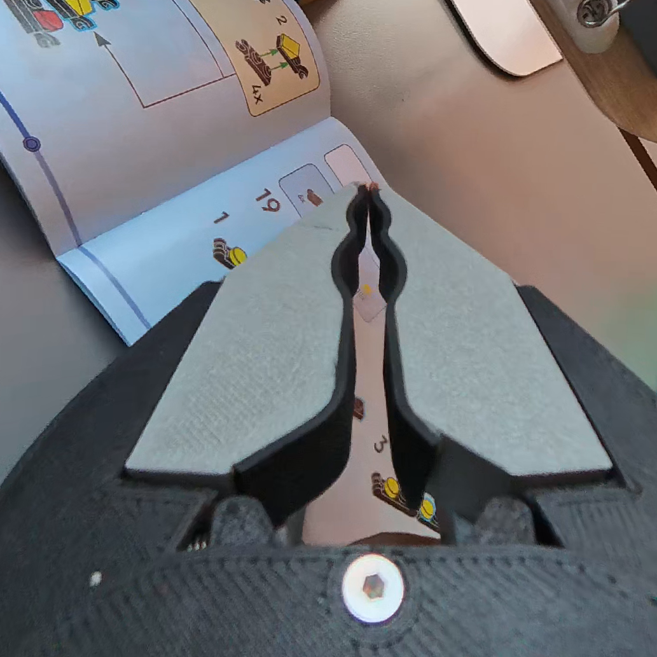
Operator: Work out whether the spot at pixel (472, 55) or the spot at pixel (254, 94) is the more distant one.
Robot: spot at pixel (472, 55)
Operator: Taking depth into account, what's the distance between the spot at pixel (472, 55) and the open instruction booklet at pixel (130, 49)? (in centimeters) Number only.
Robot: 17.7
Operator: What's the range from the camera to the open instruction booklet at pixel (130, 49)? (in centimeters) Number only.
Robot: 12.4
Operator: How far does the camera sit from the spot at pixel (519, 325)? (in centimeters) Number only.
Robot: 8.6
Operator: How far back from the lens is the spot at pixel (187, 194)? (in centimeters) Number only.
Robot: 14.5
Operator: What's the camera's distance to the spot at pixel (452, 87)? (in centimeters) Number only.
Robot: 21.9
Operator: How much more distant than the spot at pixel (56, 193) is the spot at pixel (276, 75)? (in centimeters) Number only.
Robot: 3.1
